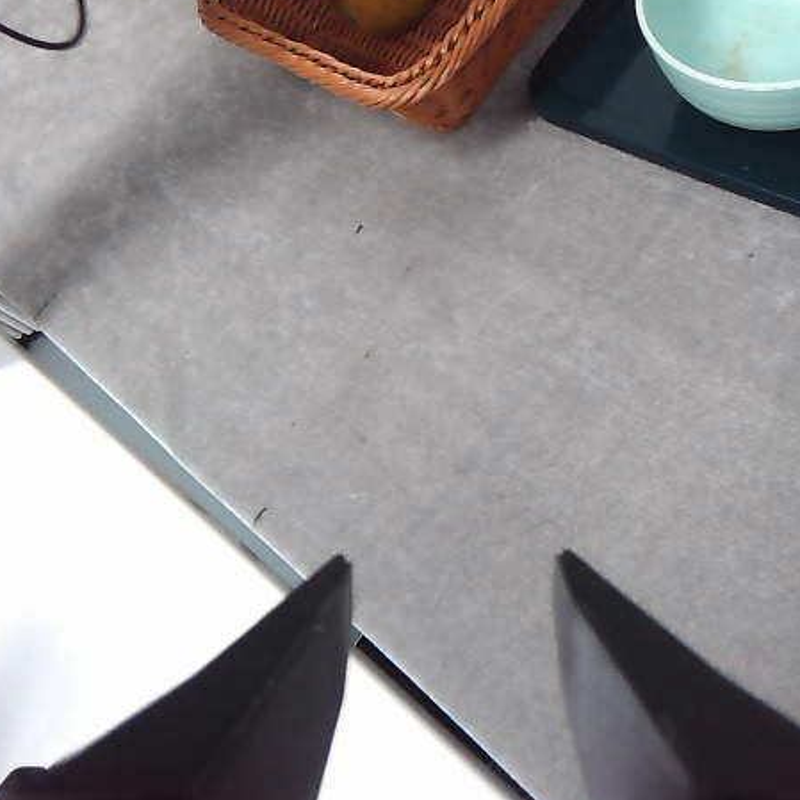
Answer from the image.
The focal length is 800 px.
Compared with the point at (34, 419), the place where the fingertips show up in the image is lower.
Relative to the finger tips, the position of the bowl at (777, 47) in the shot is higher.
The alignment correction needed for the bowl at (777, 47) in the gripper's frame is 15.2 centimetres to the right and 8.4 centimetres up.
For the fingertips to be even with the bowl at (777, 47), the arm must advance 30.1 centimetres.
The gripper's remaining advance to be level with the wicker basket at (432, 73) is 28.7 centimetres.
